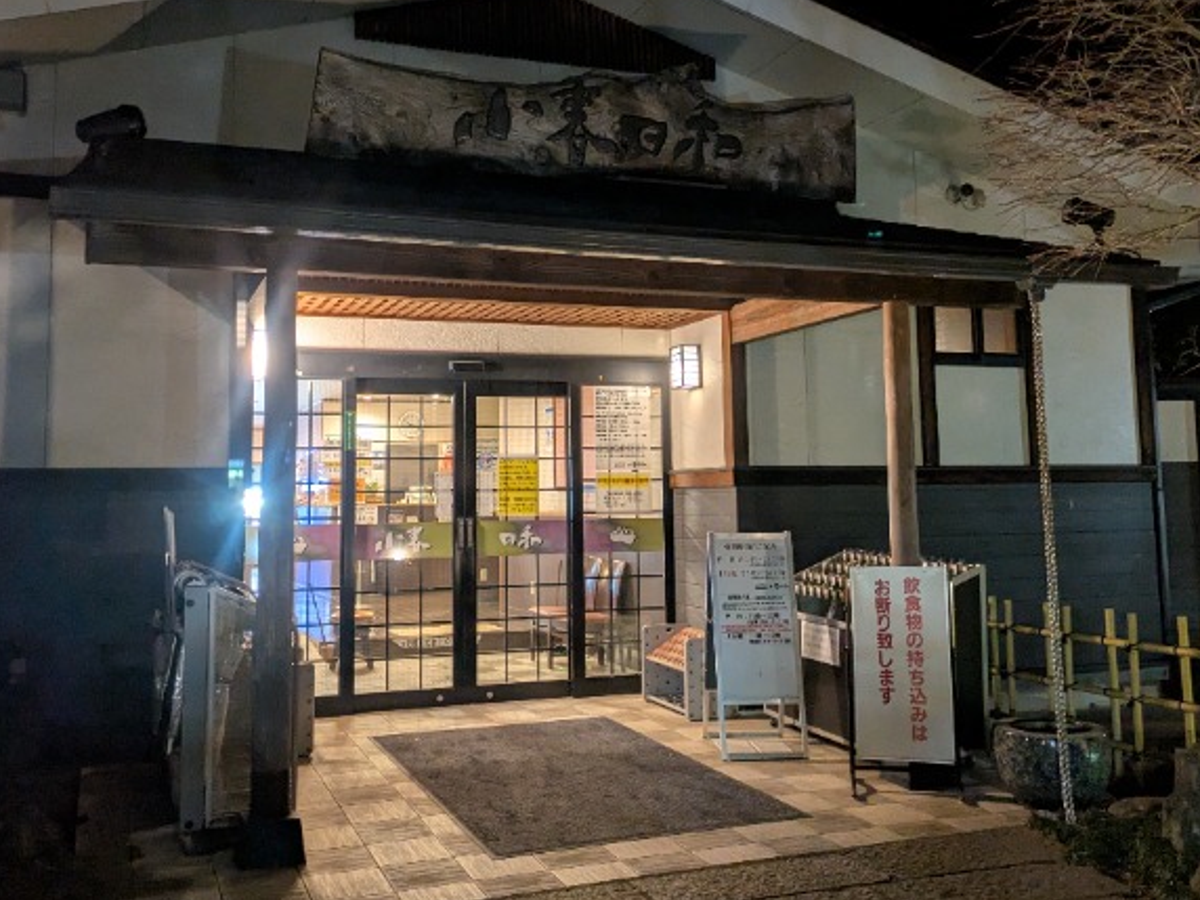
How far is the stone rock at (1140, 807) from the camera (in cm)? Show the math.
Edges: (1107, 808), (1164, 805)
Physical size ≈ 31.6 cm
Size in the image = √((1164 - 1107)² + (808 - 805)²) = 57 px
Focal length ≈ 1080 px
Distance from the camera = focal length × physical size / size in the image = 1080 × 31.6 / 57 = 598.7 cm
